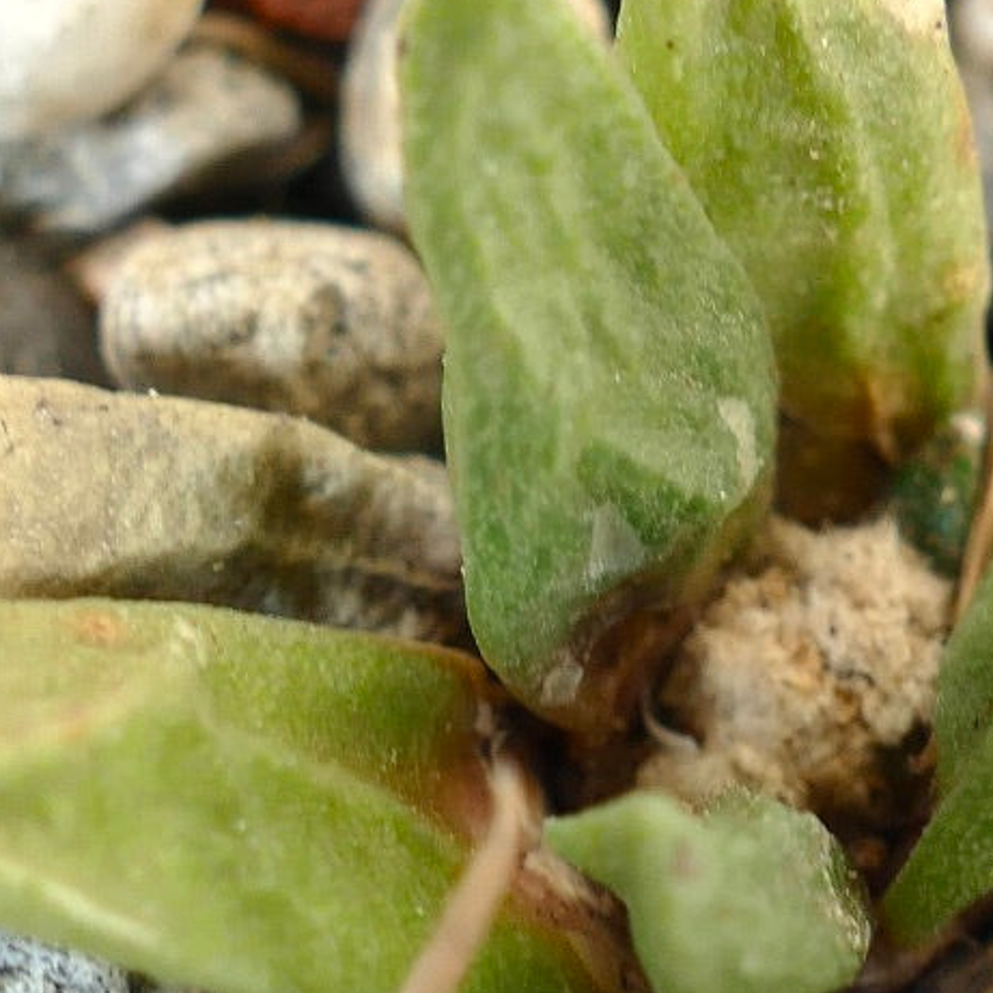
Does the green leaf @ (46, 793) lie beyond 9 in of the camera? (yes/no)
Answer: No
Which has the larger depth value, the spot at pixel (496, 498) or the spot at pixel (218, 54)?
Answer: spot at pixel (218, 54)
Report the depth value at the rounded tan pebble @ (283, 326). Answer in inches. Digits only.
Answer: 5
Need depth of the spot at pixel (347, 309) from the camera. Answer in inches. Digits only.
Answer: 5
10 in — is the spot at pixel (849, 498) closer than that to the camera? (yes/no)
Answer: Yes
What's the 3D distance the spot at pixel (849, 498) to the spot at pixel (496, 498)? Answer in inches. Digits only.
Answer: 1
